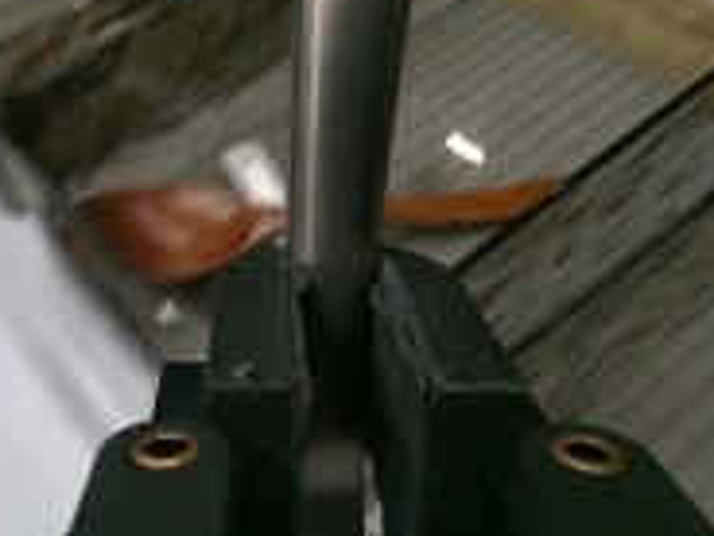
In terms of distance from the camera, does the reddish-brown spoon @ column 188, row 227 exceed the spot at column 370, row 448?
yes
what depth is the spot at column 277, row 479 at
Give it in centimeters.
7.3
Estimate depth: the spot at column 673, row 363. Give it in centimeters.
27.9
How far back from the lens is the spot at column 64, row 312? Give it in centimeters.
29.7
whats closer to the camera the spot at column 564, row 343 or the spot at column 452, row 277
spot at column 452, row 277
